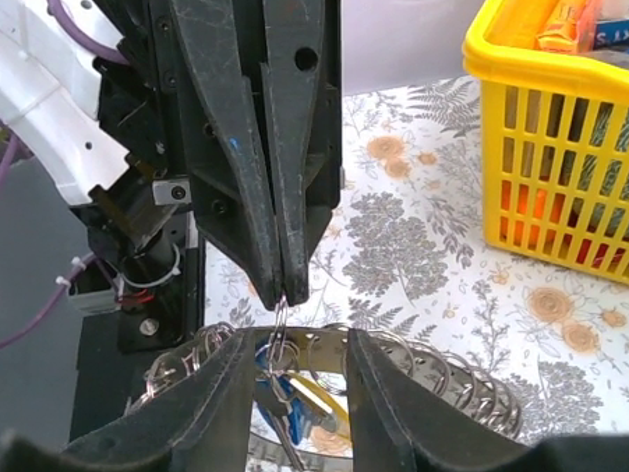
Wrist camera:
In the photo, does the basket near <618, 169> appear to the left of the hand? Answer yes or no.
no
Robot self-check: advance 17 inches in gripper direction; still short of the basket near <618, 169>? Answer yes or no.
no
